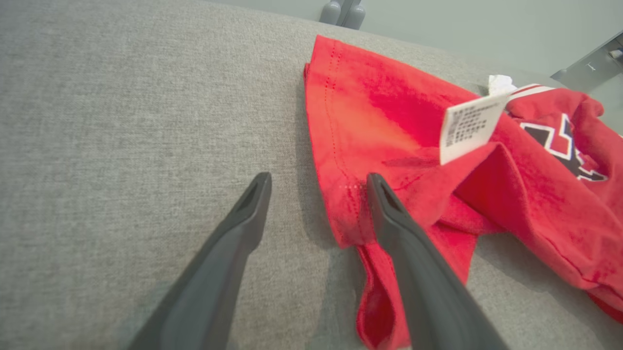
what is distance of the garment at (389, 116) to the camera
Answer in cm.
The garment at (389, 116) sits about 15.0 cm away.
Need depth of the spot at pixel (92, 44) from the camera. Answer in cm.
Its depth is about 13.1 cm.
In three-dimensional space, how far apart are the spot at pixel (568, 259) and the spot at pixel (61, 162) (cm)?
The distance is about 25.0 cm.
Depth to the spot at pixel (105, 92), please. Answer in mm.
The camera is 119 mm from the spot at pixel (105, 92).
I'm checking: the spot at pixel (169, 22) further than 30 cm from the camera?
no
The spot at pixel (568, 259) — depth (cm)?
11.8 cm.
